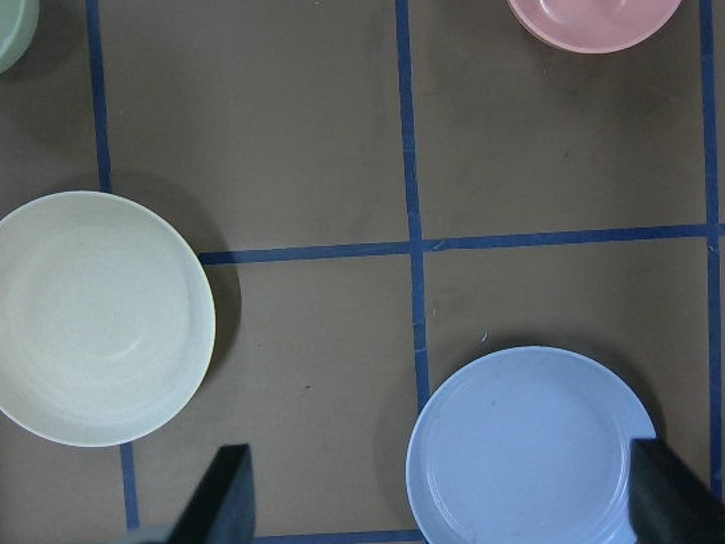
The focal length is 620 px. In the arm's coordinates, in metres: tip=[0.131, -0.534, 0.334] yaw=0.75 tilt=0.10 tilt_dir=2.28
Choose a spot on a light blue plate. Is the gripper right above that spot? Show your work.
Light blue plate: pixel (532, 447)
Where the gripper would land: (409, 305)
Gap right in the picture ≈ 0.098 m
Gap up in the picture ≈ -0.119 m
Picture right, in the arm's axes = (cos(yaw), sin(yaw)) = (cos(0.75), sin(0.75)) = (0.732, 0.682)
Picture up, in the arm's axes = (-sin(yaw), cos(yaw)) = (-0.682, 0.732)
Move = gap right × picture right + gap up × picture up = 0.098 × (0.732, 0.682) + (-0.119) × (-0.682, 0.732) = (0.153, -0.020) m
Target = tip + move = (0.131, -0.534) + (0.153, -0.020) = (0.284, -0.554) m
Length of the move = √(0.153² + (-0.020)²) = 0.154 m
Lined up (within 0.02 m)? 0.154 ≥ 0.02, so no
